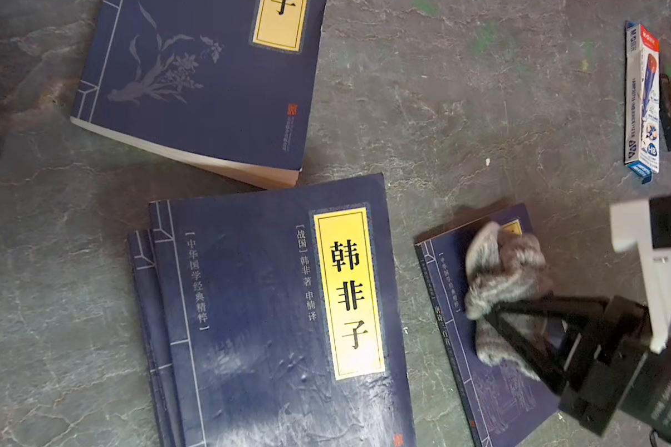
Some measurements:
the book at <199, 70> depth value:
231 millimeters
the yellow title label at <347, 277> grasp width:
30 millimeters
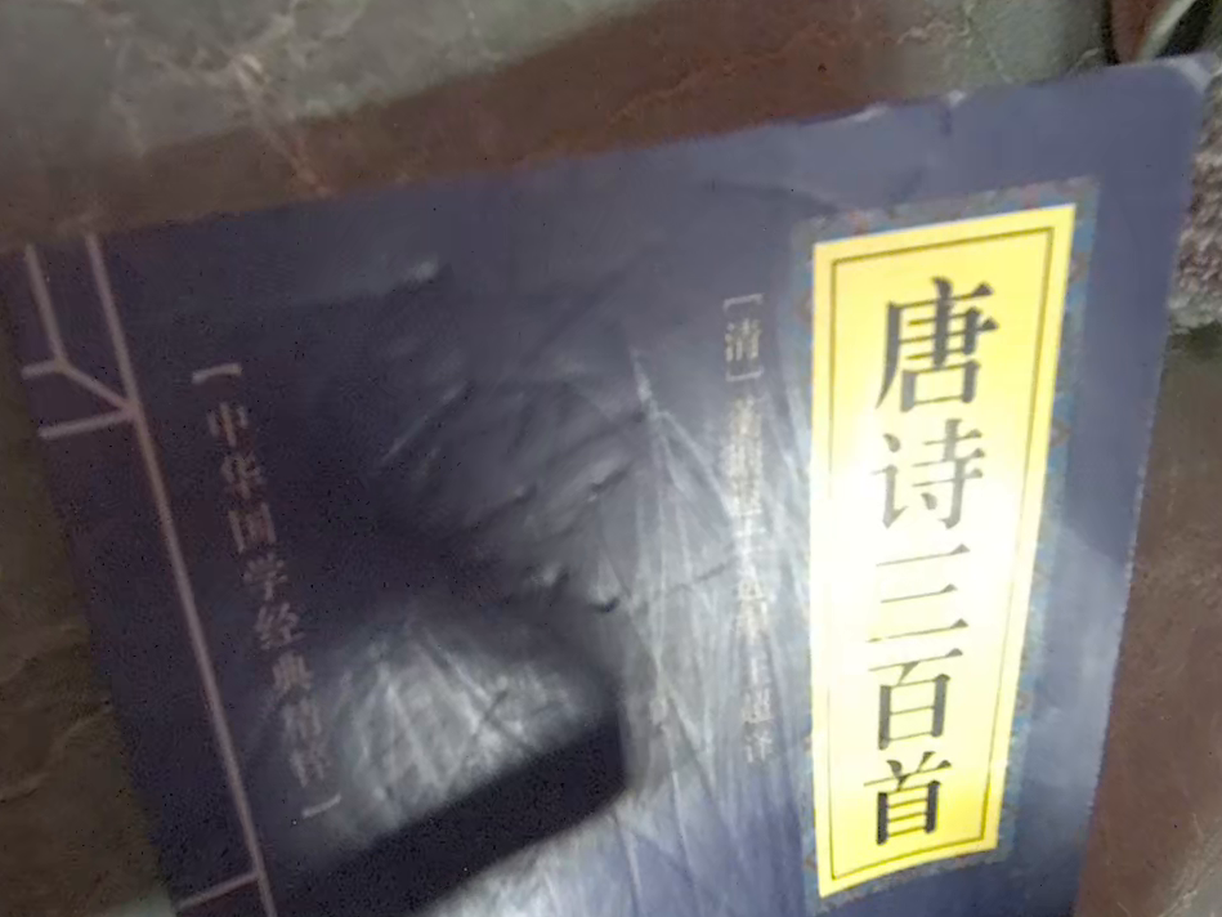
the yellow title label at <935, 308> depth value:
104 millimeters
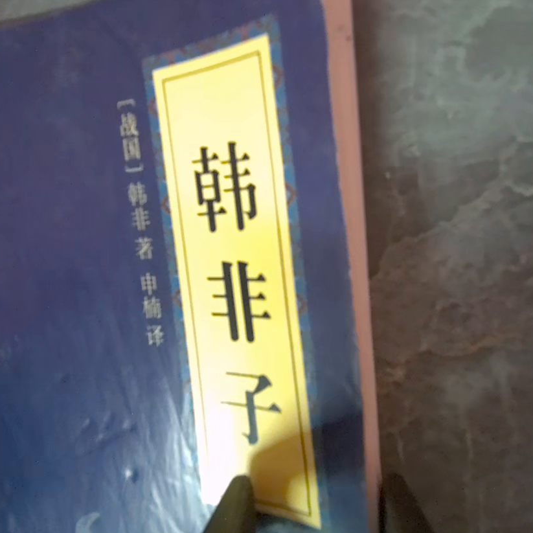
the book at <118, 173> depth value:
101 millimeters
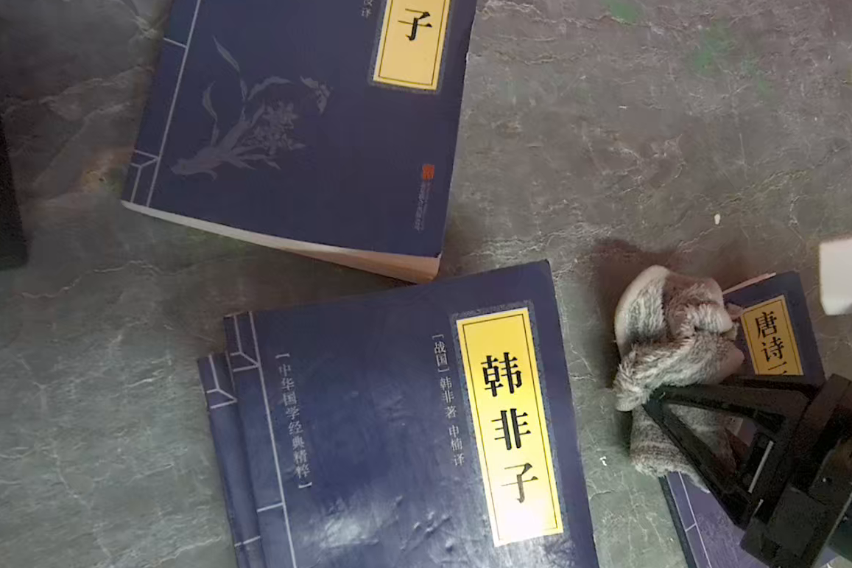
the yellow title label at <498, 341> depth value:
202 millimeters
